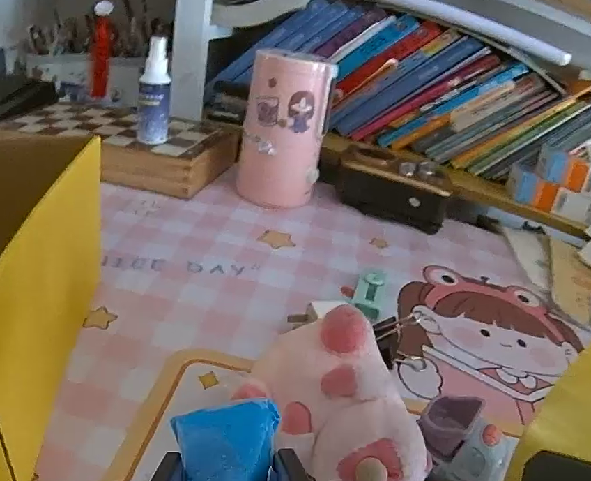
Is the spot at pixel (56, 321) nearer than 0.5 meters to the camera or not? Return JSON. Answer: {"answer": true}
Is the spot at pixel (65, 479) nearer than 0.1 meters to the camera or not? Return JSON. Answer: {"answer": false}
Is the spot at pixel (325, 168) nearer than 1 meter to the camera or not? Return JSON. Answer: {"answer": true}
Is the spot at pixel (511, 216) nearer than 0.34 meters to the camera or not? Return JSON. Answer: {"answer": false}
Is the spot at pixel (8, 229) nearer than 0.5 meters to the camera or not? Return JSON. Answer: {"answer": true}
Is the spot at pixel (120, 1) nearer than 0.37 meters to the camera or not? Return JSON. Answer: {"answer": false}
